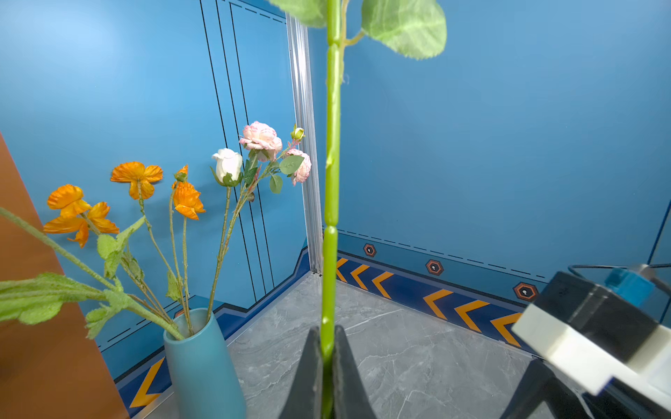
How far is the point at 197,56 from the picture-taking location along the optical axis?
0.496 meters

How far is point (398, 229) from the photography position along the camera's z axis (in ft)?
2.255

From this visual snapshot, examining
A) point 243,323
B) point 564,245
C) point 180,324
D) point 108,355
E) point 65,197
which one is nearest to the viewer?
point 65,197

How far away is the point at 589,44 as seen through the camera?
389 mm

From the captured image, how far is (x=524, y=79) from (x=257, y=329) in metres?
0.800

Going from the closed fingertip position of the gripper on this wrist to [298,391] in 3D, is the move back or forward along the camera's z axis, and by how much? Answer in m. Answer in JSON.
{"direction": "back", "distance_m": 0.031}

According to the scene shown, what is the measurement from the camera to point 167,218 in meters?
0.489

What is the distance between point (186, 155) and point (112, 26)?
0.717 feet

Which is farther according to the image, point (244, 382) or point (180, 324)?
point (244, 382)

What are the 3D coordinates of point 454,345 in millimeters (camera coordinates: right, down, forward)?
(299, 308, 548)

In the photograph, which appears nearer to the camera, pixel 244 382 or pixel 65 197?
pixel 65 197

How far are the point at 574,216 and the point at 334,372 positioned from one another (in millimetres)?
616

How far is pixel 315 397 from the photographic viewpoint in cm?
6.1

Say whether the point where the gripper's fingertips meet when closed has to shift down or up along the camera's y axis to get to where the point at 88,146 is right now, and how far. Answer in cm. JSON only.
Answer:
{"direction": "up", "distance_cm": 14.0}

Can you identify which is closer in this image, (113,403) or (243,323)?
(113,403)

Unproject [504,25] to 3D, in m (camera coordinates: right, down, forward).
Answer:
(0.335, -0.316, 0.441)

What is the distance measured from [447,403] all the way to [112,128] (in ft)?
2.486

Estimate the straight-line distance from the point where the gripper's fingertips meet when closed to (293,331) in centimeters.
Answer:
59.2

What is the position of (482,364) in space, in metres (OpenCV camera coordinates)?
(0.334, 0.319, 0.503)

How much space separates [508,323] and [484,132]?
17.37 inches

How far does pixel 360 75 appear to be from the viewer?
2.057 ft

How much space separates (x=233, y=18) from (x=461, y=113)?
560mm

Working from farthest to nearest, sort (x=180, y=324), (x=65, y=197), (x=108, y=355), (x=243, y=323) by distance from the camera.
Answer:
(x=243, y=323), (x=108, y=355), (x=180, y=324), (x=65, y=197)

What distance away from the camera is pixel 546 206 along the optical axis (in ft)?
1.564

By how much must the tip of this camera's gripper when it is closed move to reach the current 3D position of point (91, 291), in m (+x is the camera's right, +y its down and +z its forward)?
(-0.221, 0.025, 0.126)

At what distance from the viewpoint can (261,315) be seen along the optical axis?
26.67 inches

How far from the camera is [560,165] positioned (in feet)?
1.473
